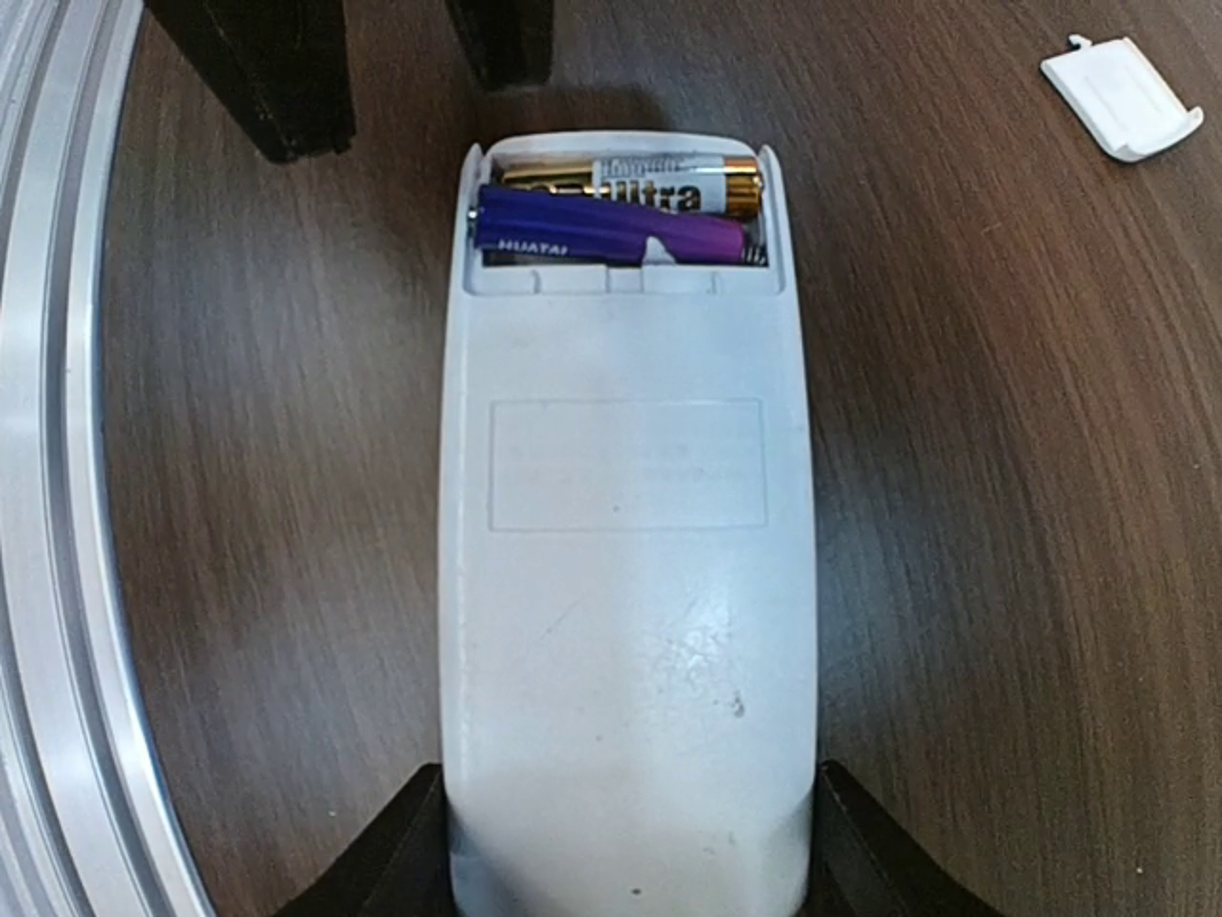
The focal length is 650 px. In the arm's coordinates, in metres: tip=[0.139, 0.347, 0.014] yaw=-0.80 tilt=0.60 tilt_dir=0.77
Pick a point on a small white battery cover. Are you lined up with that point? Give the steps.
Small white battery cover: pixel (1110, 81)
Where the gripper would land, going straight down: (631, 801)
Gap right in the image ≈ 0.132 m
Gap up in the image ≈ 0.156 m
Image right, in the arm's axes = (cos(yaw), sin(yaw)) = (cos(-0.80), sin(-0.80)) = (0.697, -0.717)
Image up, in the arm's axes = (-sin(yaw), cos(yaw)) = (0.717, 0.697)
Move = gap right × image right + gap up × image up = 0.132 × (0.697, -0.717) + 0.156 × (0.717, 0.697) = (0.204, 0.014) m
New position = tip + move = (0.139, 0.347) + (0.204, 0.014) = (0.343, 0.361) m
Length of the move = √(0.204² + 0.014²) = 0.204 m
Lined up (within 0.02 m)? 0.204 ≥ 0.02, so no
